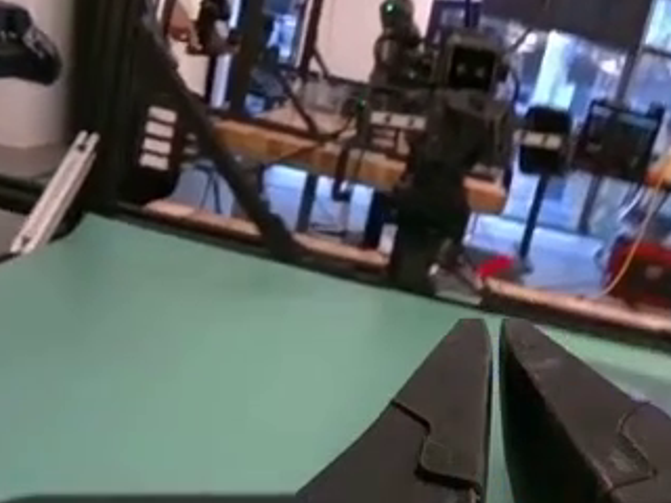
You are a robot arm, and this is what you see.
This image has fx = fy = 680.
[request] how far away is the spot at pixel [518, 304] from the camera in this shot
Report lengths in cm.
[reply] 77.9 cm
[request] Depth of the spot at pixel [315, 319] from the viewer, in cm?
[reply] 65.9 cm
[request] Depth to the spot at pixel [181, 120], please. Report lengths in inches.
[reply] 30.4 in
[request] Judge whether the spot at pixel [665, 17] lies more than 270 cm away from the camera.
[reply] Yes
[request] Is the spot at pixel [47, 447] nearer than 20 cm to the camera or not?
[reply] No
